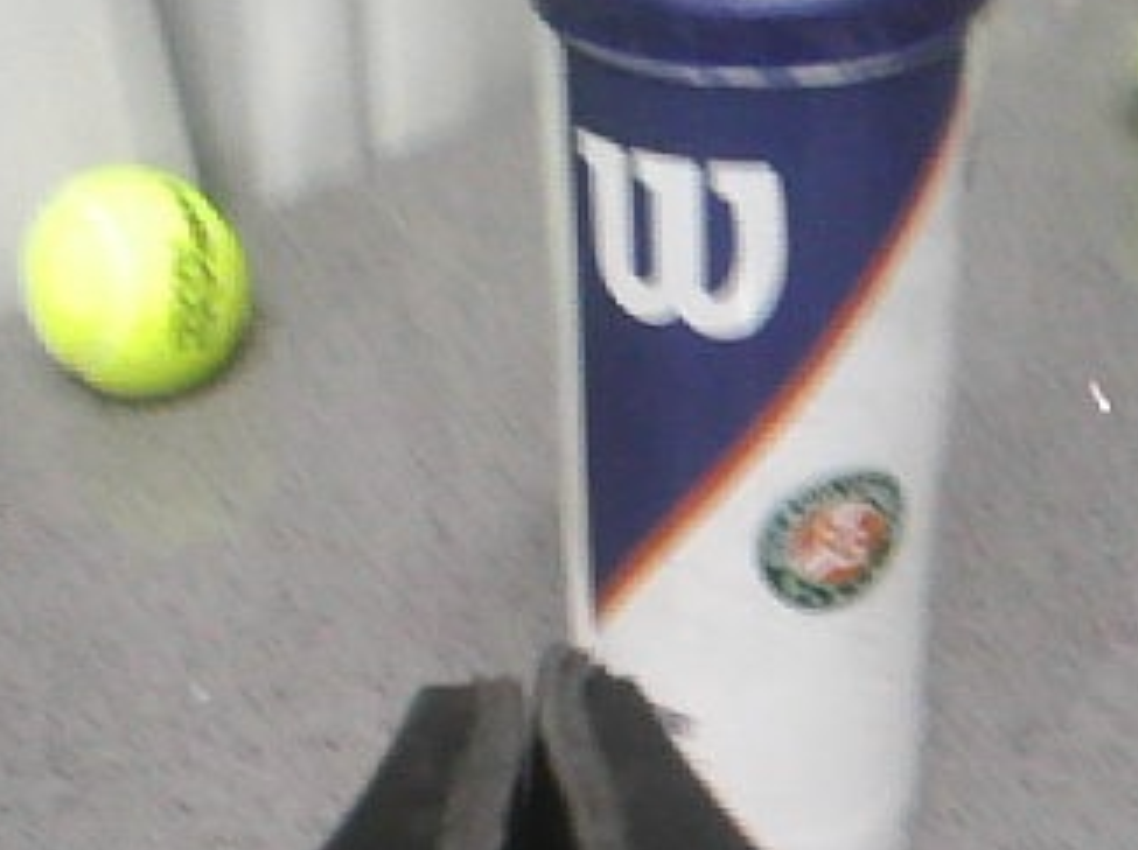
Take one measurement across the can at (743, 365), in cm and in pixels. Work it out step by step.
Real size ≈ 6.7 cm
Edges: (561, 348), (948, 385)
Size in pixels = √((948 − 561)² + (385 − 348)²) = 389 px
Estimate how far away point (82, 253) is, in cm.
50.4
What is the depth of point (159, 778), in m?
0.418
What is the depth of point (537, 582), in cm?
46.3
